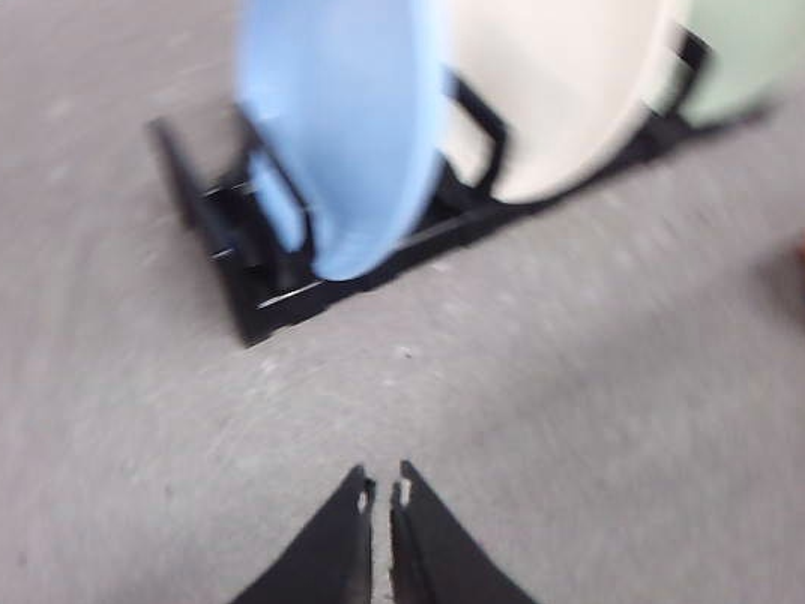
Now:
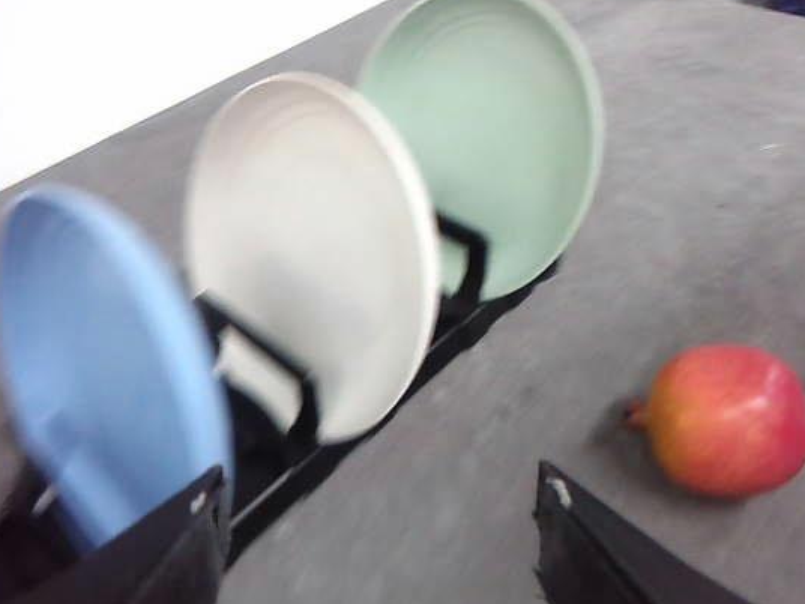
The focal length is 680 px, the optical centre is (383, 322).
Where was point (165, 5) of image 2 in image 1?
out of view
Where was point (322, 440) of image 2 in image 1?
[494, 197]
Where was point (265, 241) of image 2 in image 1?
[491, 2]
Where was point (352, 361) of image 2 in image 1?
[545, 132]
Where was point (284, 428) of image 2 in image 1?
[464, 181]
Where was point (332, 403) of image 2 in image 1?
[516, 166]
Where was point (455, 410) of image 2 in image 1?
[622, 213]
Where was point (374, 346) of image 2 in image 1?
[573, 120]
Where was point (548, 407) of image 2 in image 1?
[716, 232]
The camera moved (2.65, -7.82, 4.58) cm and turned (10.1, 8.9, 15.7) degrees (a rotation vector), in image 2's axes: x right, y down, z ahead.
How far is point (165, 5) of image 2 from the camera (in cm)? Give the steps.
Same point in image 1: out of view, so can't triangulate
Estimated depth ≈ 70.2 cm
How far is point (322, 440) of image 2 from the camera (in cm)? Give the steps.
Same point in image 1: (494, 197)
Lens distortion: small
Corrected for the turn = (494, 197) rotated by (-10.1, -8.9, -15.7) degrees = (367, 307)
Disparity in y = 307 − 440 = -133 px
Pixels from centre = 307 − 322 = -15 px
Depth = (focal length × move down − pixels from centre × move ahead) / disparity = (680 × (-7.82) − (-15) × 4.58) / (-133) = (-5317.6 − (-68.7)) / (-133) = -5248.9 / (-133) = 39.5 cm
